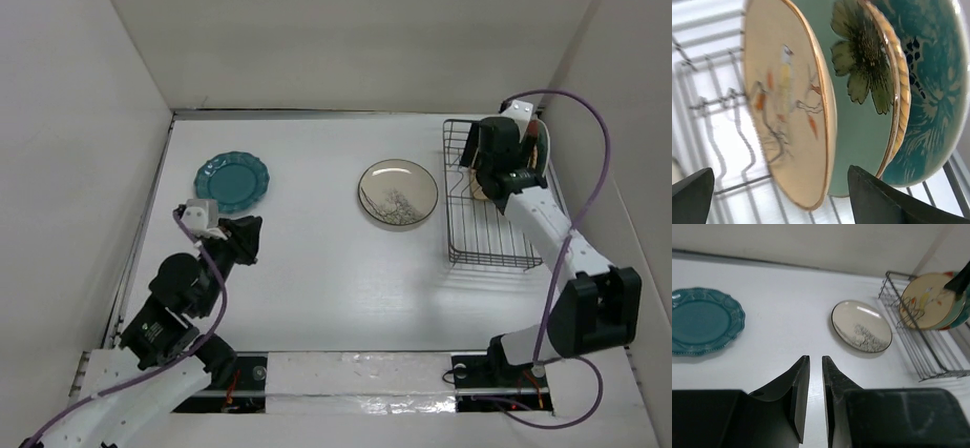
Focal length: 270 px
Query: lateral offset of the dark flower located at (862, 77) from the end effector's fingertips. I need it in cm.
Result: Right by 6.4cm
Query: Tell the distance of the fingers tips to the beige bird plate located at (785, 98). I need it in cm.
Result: Roughly 10.7cm
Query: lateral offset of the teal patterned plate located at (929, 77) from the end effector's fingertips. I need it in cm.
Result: Right by 10.8cm
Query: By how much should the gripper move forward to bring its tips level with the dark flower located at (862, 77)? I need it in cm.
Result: Roughly 9.2cm
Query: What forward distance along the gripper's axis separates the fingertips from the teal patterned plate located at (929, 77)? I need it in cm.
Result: Roughly 7.7cm
